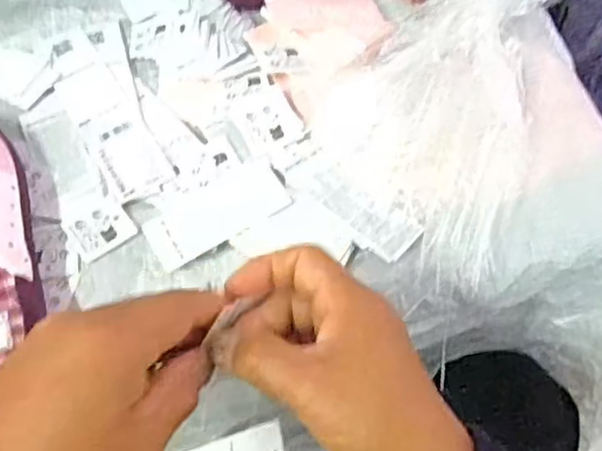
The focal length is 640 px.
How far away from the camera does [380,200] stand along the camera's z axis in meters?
0.442

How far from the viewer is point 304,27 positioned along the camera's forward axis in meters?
0.525

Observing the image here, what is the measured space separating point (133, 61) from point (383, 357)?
1.152ft

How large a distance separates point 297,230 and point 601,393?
31.6 centimetres

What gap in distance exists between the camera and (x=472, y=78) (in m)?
0.455

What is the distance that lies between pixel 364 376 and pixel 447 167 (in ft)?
0.681

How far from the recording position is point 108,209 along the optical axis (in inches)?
17.82

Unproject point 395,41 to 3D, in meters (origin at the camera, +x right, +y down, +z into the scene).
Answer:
(0.070, -0.136, 0.473)

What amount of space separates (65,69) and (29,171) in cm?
9.9

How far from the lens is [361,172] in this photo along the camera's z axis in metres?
0.452

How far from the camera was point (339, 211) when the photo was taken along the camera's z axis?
438 millimetres

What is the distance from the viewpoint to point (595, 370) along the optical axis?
1.744 ft

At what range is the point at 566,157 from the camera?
0.449 m

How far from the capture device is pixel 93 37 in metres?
0.537

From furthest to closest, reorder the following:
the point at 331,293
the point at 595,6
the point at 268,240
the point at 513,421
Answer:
1. the point at 595,6
2. the point at 513,421
3. the point at 268,240
4. the point at 331,293

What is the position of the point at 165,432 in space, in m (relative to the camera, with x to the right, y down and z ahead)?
(-0.057, 0.087, 0.271)

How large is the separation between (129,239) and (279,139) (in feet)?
0.419

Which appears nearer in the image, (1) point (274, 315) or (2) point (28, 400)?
(2) point (28, 400)

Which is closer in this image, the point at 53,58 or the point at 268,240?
the point at 268,240

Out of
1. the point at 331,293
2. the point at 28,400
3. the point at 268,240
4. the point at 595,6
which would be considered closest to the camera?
the point at 28,400

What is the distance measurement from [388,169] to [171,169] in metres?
0.155

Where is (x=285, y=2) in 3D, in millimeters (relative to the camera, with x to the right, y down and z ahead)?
(-13, -185, 531)

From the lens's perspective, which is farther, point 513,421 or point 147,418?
point 513,421
